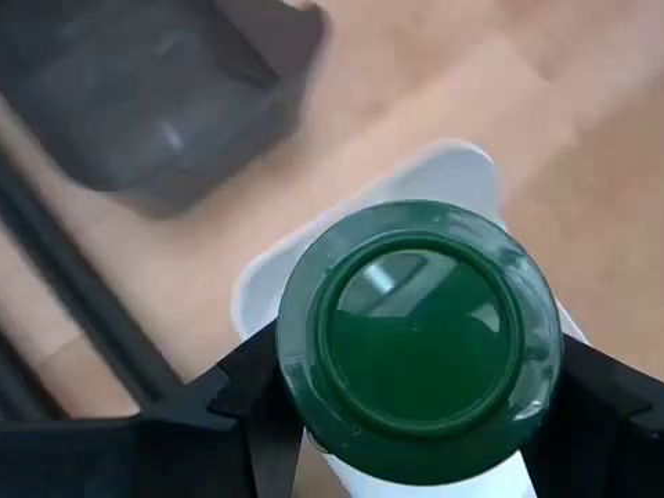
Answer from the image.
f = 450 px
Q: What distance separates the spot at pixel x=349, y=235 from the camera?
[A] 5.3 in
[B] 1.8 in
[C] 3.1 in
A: C
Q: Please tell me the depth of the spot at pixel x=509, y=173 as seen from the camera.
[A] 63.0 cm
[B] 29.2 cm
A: B
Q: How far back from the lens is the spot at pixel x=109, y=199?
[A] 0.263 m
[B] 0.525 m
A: A
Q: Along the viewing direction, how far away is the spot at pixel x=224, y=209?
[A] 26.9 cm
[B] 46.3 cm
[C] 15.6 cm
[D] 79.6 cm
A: A
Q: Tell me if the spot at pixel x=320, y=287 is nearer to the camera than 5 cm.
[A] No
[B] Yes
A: A
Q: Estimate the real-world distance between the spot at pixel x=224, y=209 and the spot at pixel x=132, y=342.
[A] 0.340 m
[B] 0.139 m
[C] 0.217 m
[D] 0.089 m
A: D
